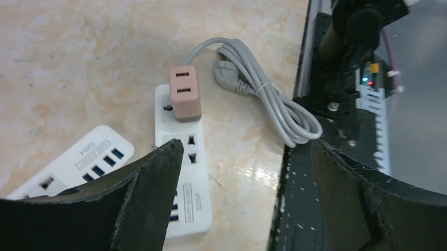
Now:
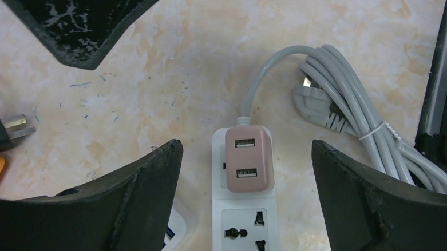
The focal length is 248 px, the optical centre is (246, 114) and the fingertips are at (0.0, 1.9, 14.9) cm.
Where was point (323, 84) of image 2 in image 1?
[233, 60]
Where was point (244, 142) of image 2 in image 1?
[182, 75]
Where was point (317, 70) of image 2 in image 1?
[229, 52]
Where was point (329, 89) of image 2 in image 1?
[237, 63]
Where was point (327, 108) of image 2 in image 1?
[236, 77]
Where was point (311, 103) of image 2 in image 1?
[225, 72]
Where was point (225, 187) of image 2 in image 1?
[165, 122]
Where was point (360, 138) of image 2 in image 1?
[257, 93]
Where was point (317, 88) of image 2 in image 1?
[229, 61]
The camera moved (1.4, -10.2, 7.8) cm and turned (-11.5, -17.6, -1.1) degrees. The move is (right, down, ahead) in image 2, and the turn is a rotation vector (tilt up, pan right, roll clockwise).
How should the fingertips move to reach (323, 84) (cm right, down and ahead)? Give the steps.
Same point in image 1: (233, 60)
Lens distortion: small
With the camera's turn undone = (233, 60) rotated by (11.5, 17.6, 1.1) degrees = (314, 2)
Parallax in y = 2 - 84 = -82 px
Pixels from centre = 2 - 114 = -112 px
Depth = (focal length × move down - pixels from centre × move ahead) / parallax = (248 × (-10.2) - (-112) × 7.8) / (-82) = (-2529.6 - (-873.6)) / (-82) = -1656 / (-82) = 20.2 cm
Right of the camera = (x - centre x) × depth / focal length = (323 - 246) × 20.2 / 248 = 6.3 cm
Down from the camera = (y - centre y) × depth / focal length = (84 - 114) × 20.2 / 248 = -2.4 cm
Offset = (right, down, depth) - fingertips = (6.3, -2.4, 20.2) - (0.0, 1.9, 14.9) = (6.3, -4.3, 5.3) cm
Would the fingertips close on that exact spot? no
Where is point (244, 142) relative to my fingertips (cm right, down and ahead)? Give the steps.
Same point in image 1: (182, 75)
Lens distortion: small
With the camera's turn undone = (182, 75) rotated by (11.5, 17.6, 1.1) degrees = (260, 23)
Parallax in y = 23 - 142 = -119 px
Pixels from centre = 23 - 114 = -91 px
Depth = (focal length × move down - pixels from centre × move ahead) / parallax = (248 × (-10.2) - (-91) × 7.8) / (-119) = (-2529.6 - (-709.8)) / (-119) = -1819.8 / (-119) = 15.3 cm
Right of the camera = (x - centre x) × depth / focal length = (244 - 246) × 15.3 / 248 = -0.1 cm
Down from the camera = (y - centre y) × depth / focal length = (142 - 114) × 15.3 / 248 = 1.7 cm
Offset = (right, down, depth) - fingertips = (-0.1, 1.7, 15.3) - (0.0, 1.9, 14.9) = (-0.1, -0.2, 0.4) cm
Would the fingertips close on that exact spot? yes
